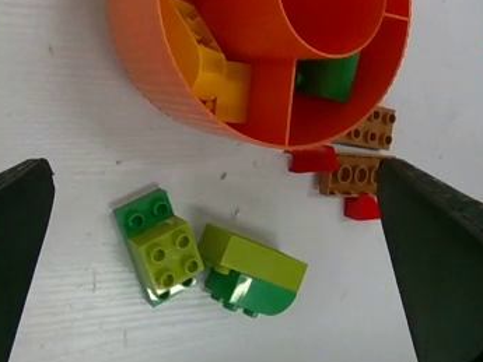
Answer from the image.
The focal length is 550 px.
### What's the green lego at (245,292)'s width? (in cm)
about 2.1cm

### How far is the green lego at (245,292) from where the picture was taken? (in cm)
about 33.0cm

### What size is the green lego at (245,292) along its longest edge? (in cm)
about 5.4cm

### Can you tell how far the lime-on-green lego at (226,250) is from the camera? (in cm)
about 32.2cm

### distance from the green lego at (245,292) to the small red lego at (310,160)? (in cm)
about 9.6cm

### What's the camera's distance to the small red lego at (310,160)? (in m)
about 0.367m

